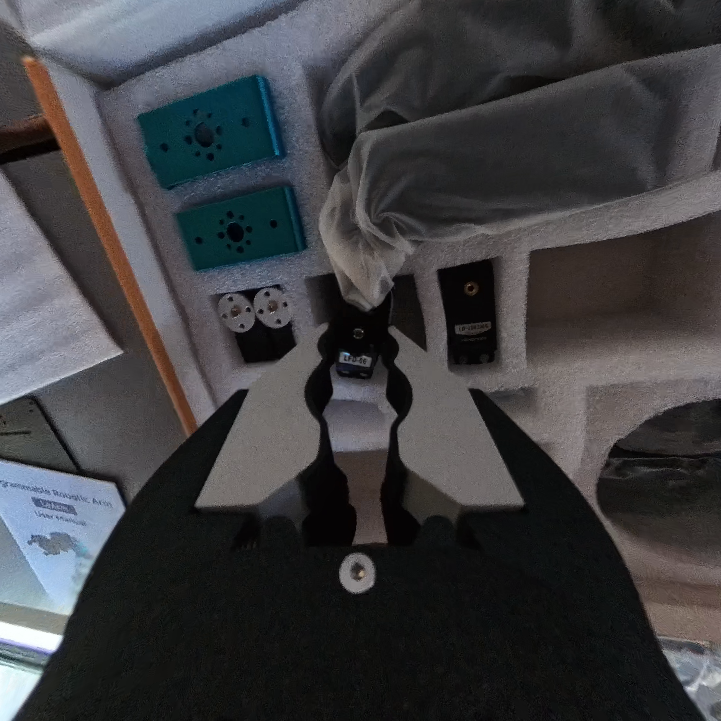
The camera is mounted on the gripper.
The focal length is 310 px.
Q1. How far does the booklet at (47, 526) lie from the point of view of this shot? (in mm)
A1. approximately 398 millimetres

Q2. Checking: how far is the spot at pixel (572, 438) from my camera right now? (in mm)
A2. approximately 140 millimetres

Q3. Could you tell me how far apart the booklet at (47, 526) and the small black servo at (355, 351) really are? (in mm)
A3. approximately 519 millimetres

